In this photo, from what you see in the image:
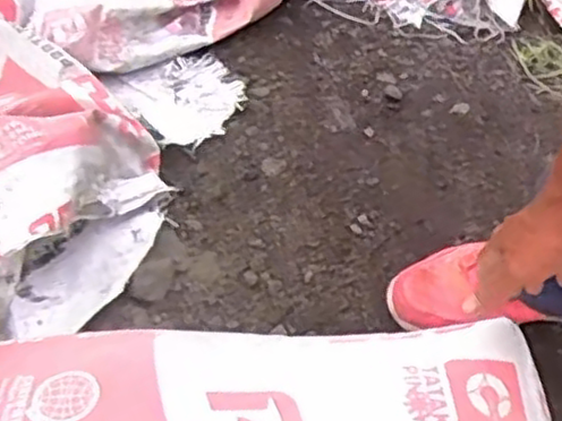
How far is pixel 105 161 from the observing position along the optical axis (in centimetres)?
81.9

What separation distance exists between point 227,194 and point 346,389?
1.080 feet

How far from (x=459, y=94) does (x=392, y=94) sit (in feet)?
0.30

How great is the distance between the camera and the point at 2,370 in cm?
64.1

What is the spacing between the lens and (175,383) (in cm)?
63.3

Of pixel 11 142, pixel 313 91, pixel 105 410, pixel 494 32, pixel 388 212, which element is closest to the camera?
pixel 105 410

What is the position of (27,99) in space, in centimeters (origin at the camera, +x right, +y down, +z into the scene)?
(-27.2, -12.2, 84.8)

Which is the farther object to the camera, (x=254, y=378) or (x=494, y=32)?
(x=494, y=32)

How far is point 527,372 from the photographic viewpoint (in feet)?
2.19

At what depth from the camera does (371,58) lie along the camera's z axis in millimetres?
1033

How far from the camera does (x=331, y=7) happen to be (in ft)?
3.58

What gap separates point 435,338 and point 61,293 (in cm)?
37.7

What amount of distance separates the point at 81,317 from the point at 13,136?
188mm

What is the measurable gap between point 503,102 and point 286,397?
550 mm

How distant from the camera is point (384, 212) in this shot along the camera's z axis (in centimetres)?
87.9

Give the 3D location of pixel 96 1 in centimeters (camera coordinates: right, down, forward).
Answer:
(-23.0, -26.3, 96.6)

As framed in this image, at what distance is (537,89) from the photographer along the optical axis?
100.0 cm

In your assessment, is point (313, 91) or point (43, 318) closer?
point (43, 318)

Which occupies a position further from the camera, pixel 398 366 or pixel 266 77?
pixel 266 77

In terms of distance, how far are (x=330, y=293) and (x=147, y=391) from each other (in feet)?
0.84

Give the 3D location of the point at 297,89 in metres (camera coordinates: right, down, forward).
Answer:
(0.022, -0.157, 0.983)

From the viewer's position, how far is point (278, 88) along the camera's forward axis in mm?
982

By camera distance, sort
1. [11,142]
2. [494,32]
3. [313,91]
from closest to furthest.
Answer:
[11,142], [313,91], [494,32]
